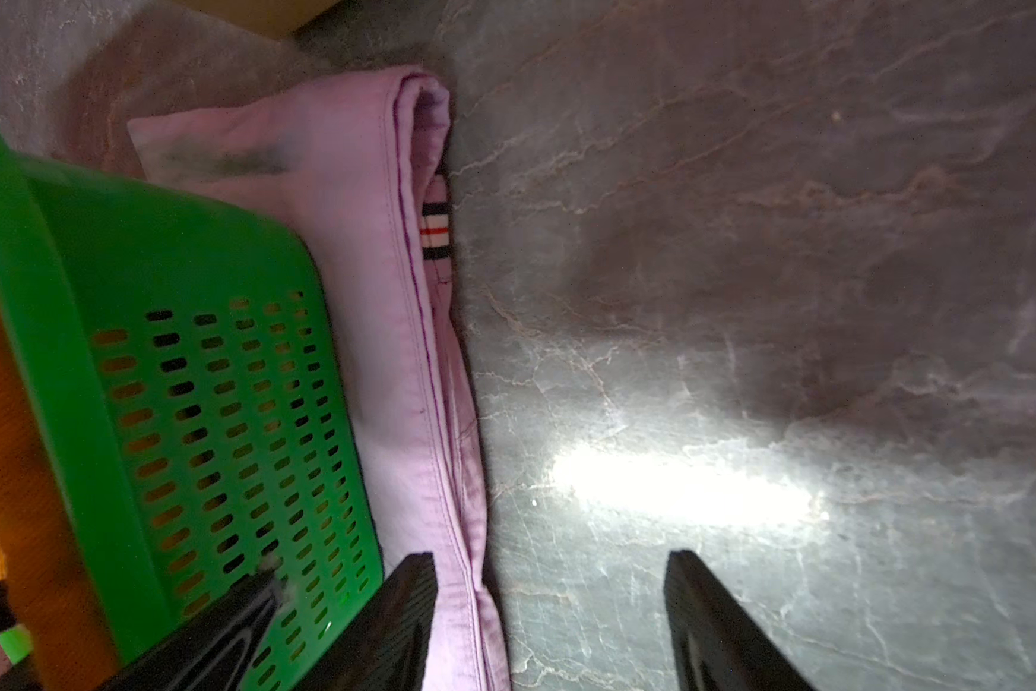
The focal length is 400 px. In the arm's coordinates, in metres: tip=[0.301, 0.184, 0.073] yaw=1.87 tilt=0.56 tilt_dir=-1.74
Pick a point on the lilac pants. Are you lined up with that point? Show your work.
Lilac pants: at (376, 278)
Going straight down, the gripper lands at: (631, 463)
Offset right in the picture ≈ -0.092 m
Offset up in the picture ≈ 0.063 m
Picture right, in the arm's axes = (cos(yaw), sin(yaw)) = (cos(1.87), sin(1.87)) = (-0.295, 0.956)
Picture up, in the arm's axes = (-sin(yaw), cos(yaw)) = (-0.956, -0.295)
Move = offset right * picture right + offset up * picture up = -0.092 * (-0.295, 0.956) + 0.063 * (-0.956, -0.295) = (-0.033, -0.107) m
Goal = tip + move = (0.301, 0.184) + (-0.033, -0.107) = (0.268, 0.077) m
Length of the move = sqrt((-0.033)^2 + (-0.107)^2) = 0.112 m
Lined up (within 0.02 m)? 0.112 >= 0.02, so no
